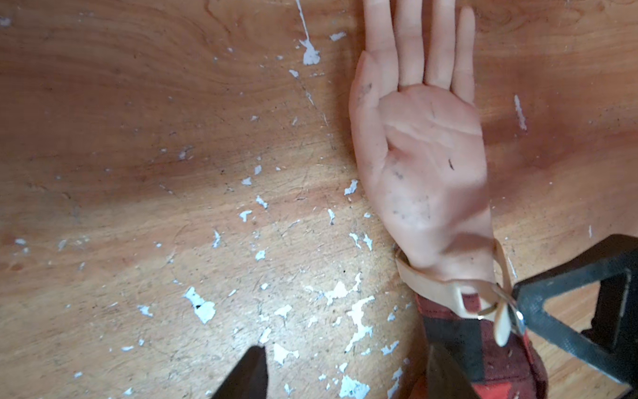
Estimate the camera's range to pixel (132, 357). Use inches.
6.5 in from the camera.
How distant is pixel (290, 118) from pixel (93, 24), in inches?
About 3.7 in, straight-line.
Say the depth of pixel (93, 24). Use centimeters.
Somewhere near 14.4 cm.
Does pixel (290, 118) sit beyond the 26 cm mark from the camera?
No.
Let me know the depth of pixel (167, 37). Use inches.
That's 6.0 in.
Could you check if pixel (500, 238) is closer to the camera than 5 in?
No.
